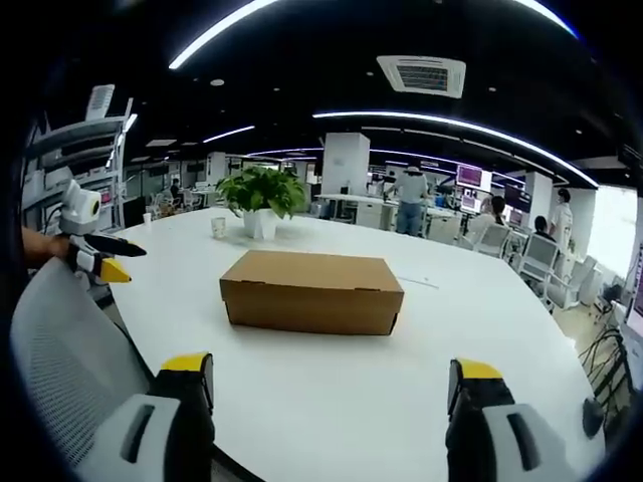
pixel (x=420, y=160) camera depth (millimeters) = 5558
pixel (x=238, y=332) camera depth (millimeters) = 323
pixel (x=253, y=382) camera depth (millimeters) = 235
